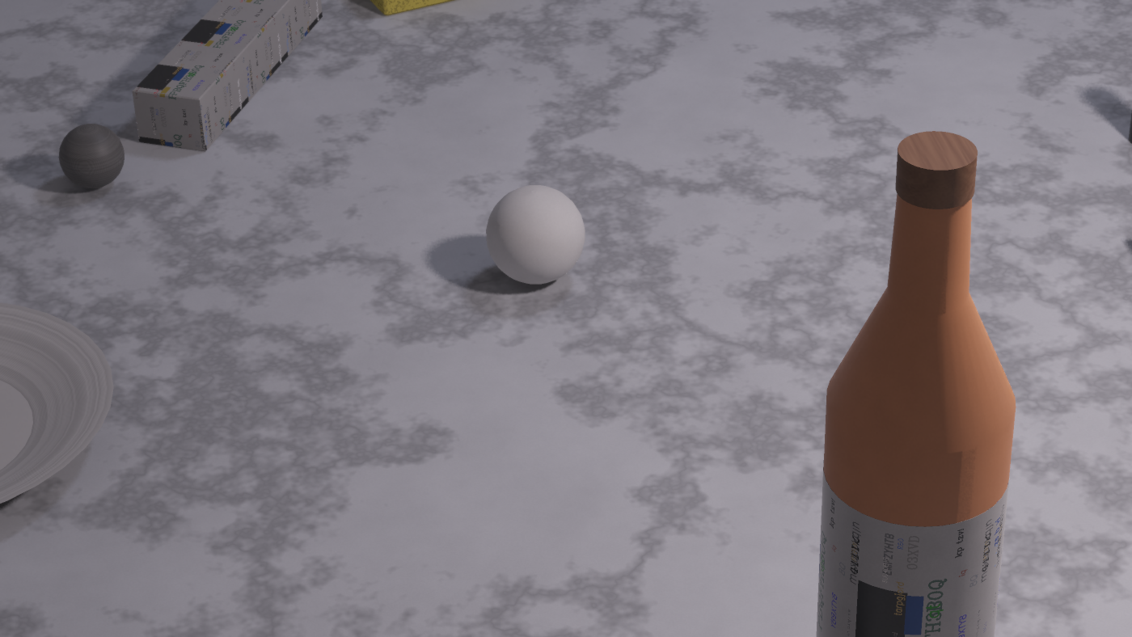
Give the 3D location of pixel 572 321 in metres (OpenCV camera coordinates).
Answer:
(0.003, 0.002, 1.383)

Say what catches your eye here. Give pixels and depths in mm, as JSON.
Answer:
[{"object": "ball", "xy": [91, 156], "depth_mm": 1494}, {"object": "bottle", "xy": [918, 429], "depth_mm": 960}]

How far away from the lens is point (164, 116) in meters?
1.55

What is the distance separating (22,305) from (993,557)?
640mm

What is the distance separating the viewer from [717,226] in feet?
4.80

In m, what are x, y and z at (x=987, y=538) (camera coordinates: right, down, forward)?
(0.171, 0.090, 0.999)

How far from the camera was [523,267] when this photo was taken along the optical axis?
1.39 meters

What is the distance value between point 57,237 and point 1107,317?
0.62 meters

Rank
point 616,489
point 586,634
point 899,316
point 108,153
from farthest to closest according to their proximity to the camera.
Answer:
point 108,153
point 616,489
point 586,634
point 899,316

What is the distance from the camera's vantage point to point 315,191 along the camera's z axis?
1510 millimetres

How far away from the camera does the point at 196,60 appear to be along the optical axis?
62.11 inches

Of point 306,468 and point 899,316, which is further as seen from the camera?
point 306,468

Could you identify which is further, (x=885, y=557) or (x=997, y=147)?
(x=997, y=147)

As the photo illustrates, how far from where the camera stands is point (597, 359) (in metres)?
1.35

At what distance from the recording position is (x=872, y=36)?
1665mm

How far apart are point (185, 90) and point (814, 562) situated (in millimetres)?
563

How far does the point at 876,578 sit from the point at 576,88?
0.67m

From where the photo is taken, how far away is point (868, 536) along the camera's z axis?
0.99m
